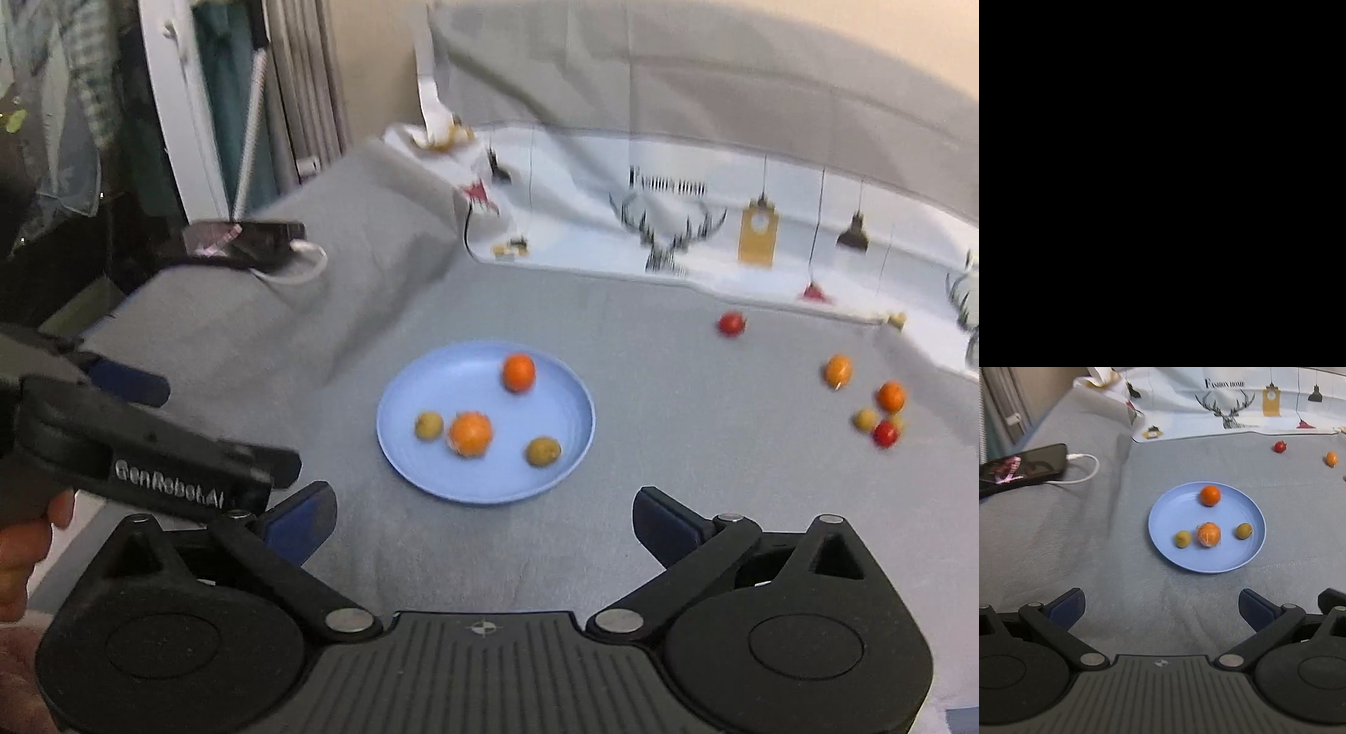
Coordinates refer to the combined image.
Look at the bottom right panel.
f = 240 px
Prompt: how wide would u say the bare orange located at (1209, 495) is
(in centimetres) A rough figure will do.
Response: 4 cm

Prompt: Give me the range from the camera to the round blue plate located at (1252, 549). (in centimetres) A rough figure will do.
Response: 36 cm

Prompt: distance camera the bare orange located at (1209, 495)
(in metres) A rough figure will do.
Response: 0.41 m

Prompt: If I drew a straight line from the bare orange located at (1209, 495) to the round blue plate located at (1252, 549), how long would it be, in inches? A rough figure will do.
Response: 5 in

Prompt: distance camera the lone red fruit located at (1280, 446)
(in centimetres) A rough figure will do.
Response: 52 cm

